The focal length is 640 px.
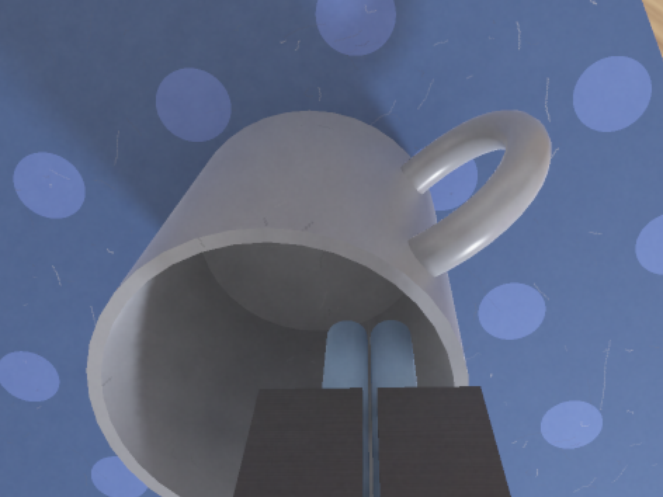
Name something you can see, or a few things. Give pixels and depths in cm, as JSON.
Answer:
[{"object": "mug", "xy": [290, 296], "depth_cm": 22.0}]

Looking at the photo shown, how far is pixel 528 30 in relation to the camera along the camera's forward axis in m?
0.178

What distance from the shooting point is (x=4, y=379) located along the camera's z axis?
0.249 meters

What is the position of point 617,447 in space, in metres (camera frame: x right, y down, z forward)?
(0.109, 0.076, 0.246)

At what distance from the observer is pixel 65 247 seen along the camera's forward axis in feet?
0.725

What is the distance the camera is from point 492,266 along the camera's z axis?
8.41 inches

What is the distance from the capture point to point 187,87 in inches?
7.58

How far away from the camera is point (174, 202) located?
0.211 m

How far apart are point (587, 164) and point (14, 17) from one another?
17.7 cm

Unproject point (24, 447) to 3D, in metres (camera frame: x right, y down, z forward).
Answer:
(-0.120, 0.077, 0.264)

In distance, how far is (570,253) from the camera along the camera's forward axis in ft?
0.688

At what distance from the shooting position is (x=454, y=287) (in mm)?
218
